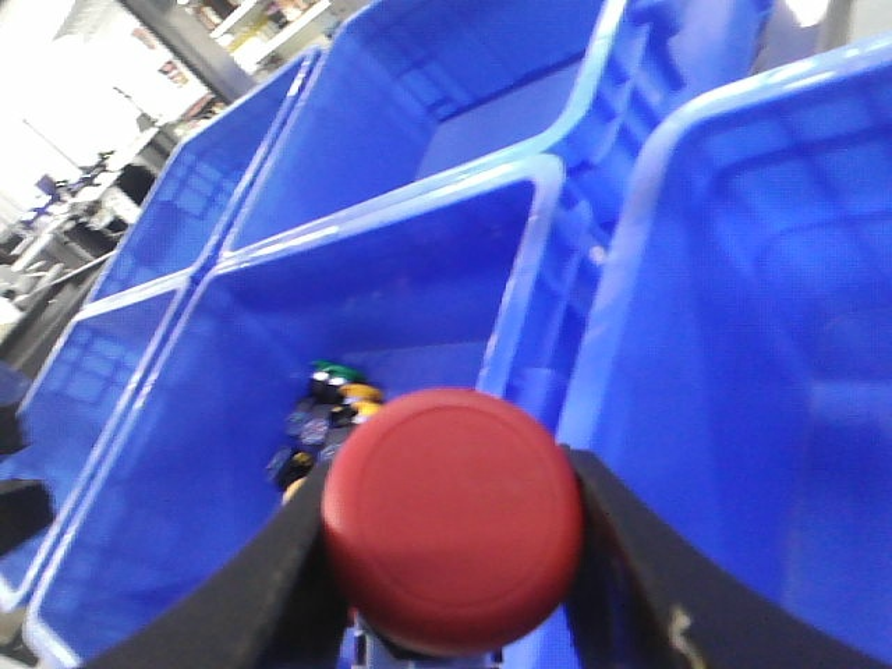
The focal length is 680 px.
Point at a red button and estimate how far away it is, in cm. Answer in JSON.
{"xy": [453, 512], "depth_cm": 9.1}
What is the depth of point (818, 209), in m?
0.304
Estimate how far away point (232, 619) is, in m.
0.070
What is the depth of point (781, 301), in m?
0.340
